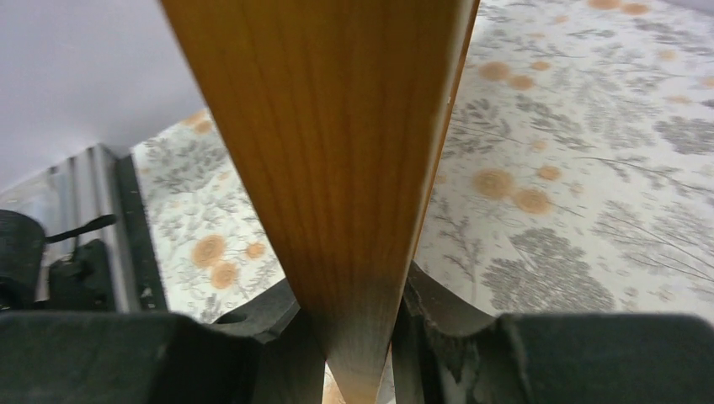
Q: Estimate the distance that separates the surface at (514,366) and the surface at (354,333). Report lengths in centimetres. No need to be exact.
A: 7 centimeters.
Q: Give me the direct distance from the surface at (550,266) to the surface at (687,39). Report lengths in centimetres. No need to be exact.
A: 35 centimeters.
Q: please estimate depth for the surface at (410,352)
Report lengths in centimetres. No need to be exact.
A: 7 centimeters.
